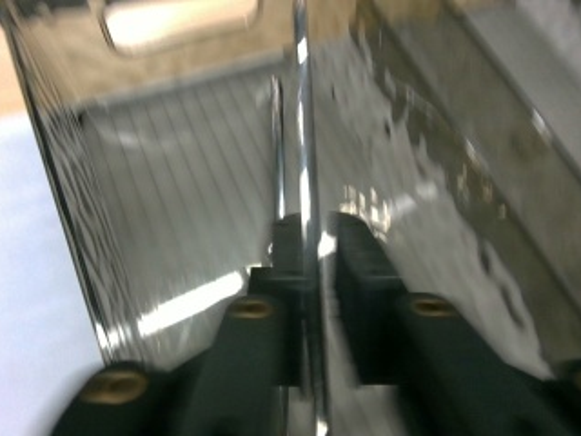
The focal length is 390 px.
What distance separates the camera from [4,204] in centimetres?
19.9

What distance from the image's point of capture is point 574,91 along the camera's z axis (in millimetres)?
289

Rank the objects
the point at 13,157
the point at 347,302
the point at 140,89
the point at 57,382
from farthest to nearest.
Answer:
the point at 140,89 > the point at 13,157 > the point at 57,382 > the point at 347,302

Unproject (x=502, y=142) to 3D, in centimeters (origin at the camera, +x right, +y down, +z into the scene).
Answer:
(13.9, -5.0, 26.0)

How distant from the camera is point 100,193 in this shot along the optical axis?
0.208m

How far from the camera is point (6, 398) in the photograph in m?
0.167

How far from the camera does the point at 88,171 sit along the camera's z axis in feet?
0.671

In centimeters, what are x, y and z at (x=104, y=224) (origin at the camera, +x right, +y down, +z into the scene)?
(-9.4, 0.3, 19.7)

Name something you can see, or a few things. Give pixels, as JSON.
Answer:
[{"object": "rod", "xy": [304, 137]}]

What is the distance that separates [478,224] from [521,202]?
42mm

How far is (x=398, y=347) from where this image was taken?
68mm

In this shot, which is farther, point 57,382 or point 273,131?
point 273,131

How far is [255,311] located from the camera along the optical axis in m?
0.066

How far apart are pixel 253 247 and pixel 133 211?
67 millimetres

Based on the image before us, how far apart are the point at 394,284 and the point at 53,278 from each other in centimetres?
17.9

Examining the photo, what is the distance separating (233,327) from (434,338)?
0.031 metres

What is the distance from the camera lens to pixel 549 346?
0.214m

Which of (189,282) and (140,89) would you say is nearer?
(189,282)
